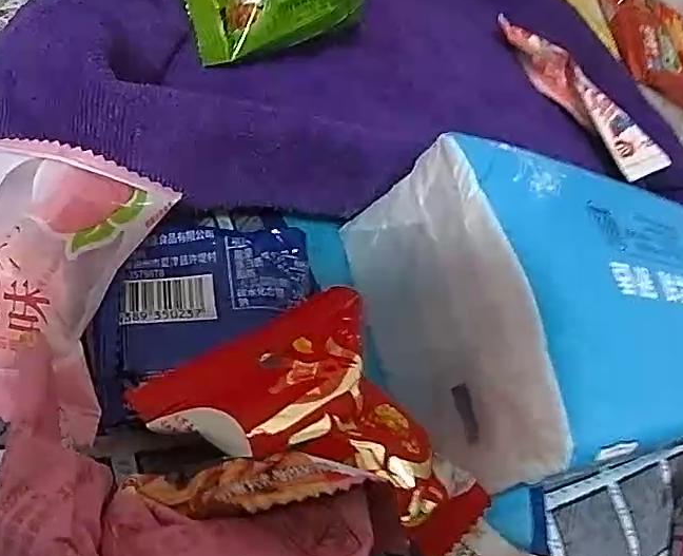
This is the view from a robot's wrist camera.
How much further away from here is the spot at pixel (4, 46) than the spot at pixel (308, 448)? 25 millimetres
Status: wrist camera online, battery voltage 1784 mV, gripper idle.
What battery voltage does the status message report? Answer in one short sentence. The reported battery voltage is 1784 mV.
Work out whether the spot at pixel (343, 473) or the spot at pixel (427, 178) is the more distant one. the spot at pixel (427, 178)
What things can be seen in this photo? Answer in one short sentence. There is a purple ribbed cloth, a blue and white plastic-wrapped pack, and several snack-style packets in red, pink, dark blue and green.
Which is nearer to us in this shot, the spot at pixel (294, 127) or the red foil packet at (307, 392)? the red foil packet at (307, 392)
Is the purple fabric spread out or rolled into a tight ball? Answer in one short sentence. The purple fabric is spread out, with some creases.
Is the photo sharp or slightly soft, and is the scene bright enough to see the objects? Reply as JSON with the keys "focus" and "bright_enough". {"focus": "slightly soft", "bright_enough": true}
